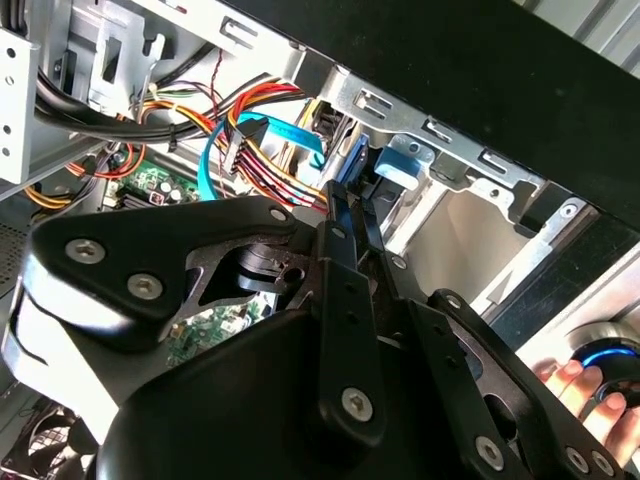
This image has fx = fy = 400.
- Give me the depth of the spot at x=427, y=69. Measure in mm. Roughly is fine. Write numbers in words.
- one hundred sixteen millimetres
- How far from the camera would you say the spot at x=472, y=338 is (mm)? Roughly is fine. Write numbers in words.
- one hundred ten millimetres
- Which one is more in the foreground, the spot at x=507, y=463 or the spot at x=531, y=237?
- the spot at x=507, y=463
